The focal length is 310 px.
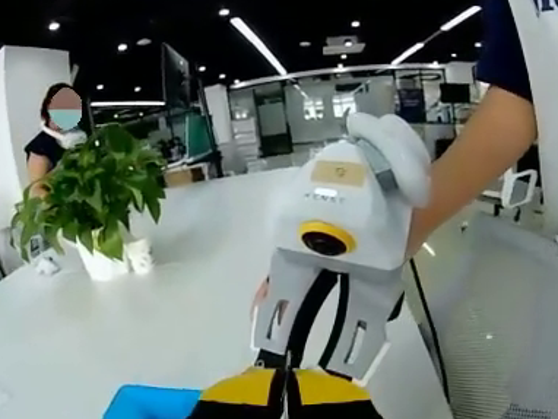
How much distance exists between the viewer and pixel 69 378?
1.030ft

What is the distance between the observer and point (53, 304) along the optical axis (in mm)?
537

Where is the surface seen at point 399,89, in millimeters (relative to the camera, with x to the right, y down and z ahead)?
(2202, -2242, 5096)

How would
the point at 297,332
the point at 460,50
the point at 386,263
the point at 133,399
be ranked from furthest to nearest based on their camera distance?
the point at 460,50
the point at 133,399
the point at 297,332
the point at 386,263

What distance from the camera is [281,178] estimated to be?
1469mm

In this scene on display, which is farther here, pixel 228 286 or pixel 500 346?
pixel 228 286

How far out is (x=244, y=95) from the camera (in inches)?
202.70

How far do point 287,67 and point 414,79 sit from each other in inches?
93.46

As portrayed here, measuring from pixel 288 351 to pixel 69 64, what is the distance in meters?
4.208

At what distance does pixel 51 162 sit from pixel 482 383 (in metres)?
1.677

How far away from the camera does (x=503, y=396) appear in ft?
0.629

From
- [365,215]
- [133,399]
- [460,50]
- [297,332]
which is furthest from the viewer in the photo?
[460,50]

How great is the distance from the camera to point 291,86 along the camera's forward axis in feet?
16.745

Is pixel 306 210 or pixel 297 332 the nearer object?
pixel 306 210

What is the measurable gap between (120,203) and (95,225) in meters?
0.070

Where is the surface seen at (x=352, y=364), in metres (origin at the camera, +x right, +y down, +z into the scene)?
(0.041, 0.085, 0.152)

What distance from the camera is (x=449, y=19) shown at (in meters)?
3.669

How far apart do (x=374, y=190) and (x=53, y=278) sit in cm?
90.0

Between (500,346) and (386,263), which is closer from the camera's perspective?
(386,263)

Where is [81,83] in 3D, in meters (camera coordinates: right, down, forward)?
(-2.758, -1.816, 3.427)

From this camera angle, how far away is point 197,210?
3.738 feet

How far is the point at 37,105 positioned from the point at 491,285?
12.380 ft

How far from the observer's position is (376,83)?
510.5 centimetres
